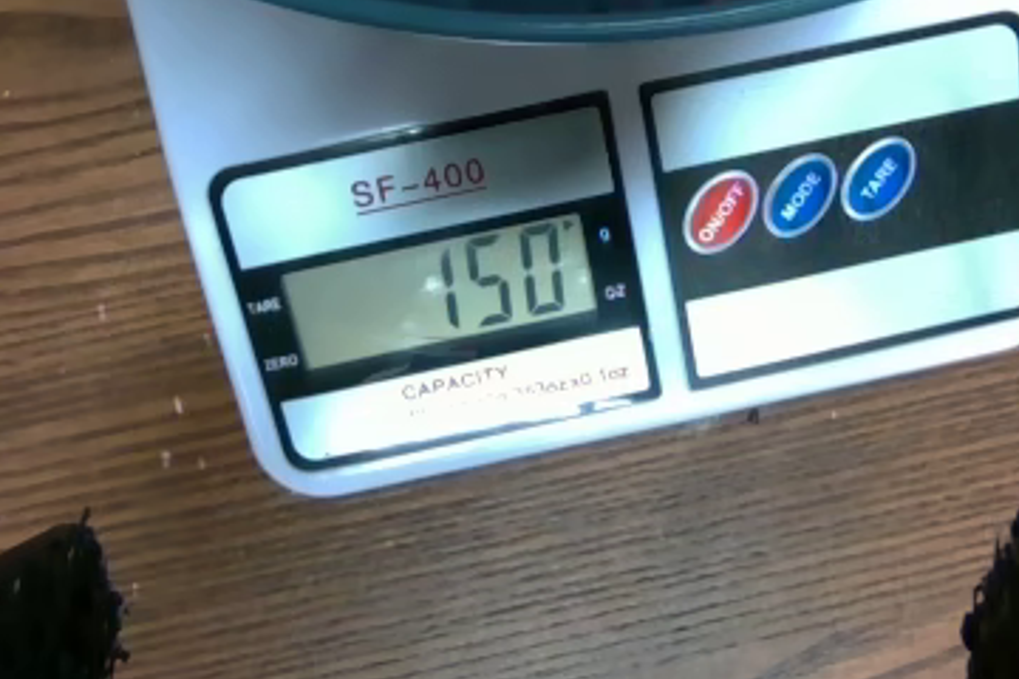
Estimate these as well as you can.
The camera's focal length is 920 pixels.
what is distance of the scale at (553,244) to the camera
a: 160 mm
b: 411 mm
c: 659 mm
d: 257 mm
a
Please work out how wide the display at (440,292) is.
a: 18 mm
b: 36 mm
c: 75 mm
a
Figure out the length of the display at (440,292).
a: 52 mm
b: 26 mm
a
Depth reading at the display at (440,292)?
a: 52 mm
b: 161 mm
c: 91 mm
b
